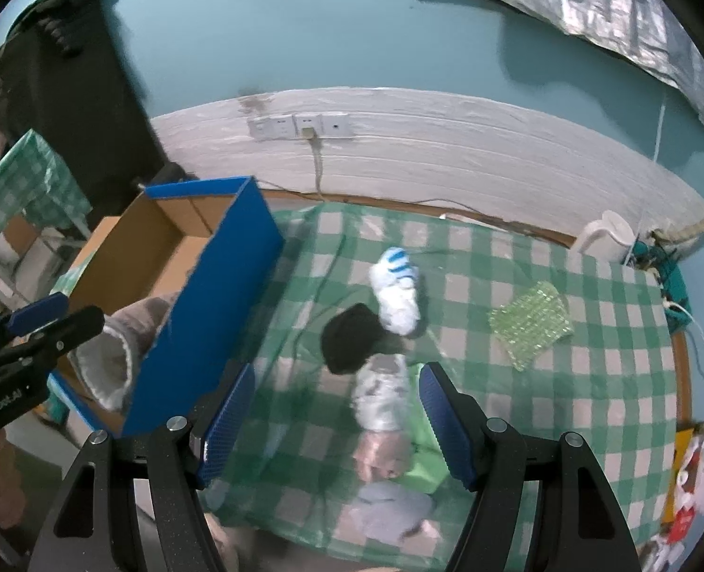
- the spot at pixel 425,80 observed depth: 0.561 m.
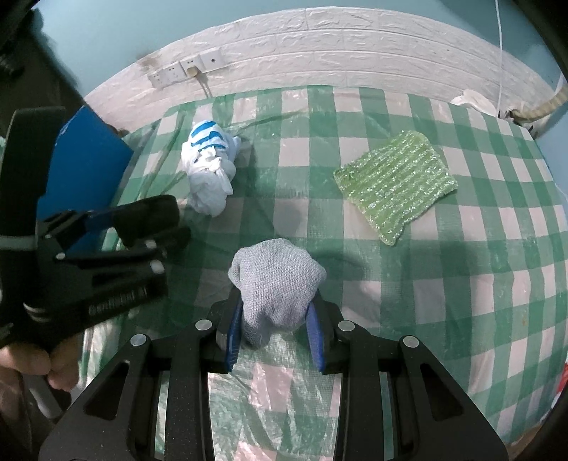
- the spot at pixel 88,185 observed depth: 0.191 m.
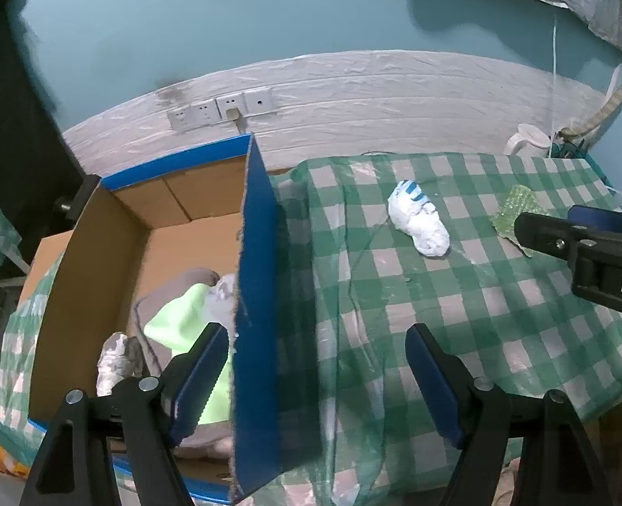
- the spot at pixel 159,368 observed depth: 0.226 m.
